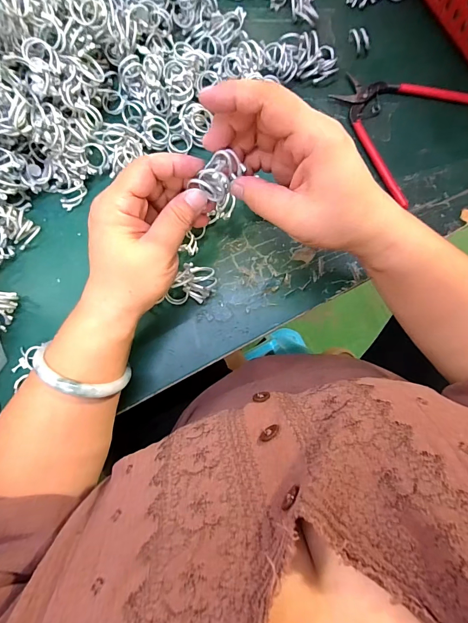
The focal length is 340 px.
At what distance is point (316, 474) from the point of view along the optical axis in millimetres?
163

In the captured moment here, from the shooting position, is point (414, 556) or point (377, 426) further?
point (377, 426)

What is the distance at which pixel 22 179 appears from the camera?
12.24 inches

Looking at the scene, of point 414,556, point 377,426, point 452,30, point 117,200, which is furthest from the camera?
point 452,30

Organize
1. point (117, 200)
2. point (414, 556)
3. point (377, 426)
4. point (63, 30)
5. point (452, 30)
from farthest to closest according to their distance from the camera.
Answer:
point (452, 30) → point (63, 30) → point (117, 200) → point (377, 426) → point (414, 556)

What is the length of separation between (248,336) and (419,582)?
0.207 metres

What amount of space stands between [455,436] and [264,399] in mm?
112

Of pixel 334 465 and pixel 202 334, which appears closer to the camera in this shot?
pixel 334 465

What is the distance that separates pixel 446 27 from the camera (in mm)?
335

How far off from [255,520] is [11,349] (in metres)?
0.264

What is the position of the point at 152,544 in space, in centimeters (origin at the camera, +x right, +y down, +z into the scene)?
(-3.8, 11.0, 16.6)

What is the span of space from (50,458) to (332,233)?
0.242m

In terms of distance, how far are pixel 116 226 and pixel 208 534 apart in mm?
177

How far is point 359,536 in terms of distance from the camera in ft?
0.500

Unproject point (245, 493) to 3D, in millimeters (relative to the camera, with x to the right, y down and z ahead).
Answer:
(6, 93, 178)

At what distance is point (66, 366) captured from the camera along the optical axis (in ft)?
0.773

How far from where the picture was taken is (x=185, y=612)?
0.142 metres

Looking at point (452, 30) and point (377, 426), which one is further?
point (452, 30)

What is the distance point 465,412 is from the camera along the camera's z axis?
196mm

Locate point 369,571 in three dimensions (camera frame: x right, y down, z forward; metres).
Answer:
(0.056, 0.107, 0.142)

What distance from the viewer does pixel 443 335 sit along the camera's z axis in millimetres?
247

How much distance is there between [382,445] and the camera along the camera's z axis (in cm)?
17.5

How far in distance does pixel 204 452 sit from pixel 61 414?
4.32 inches
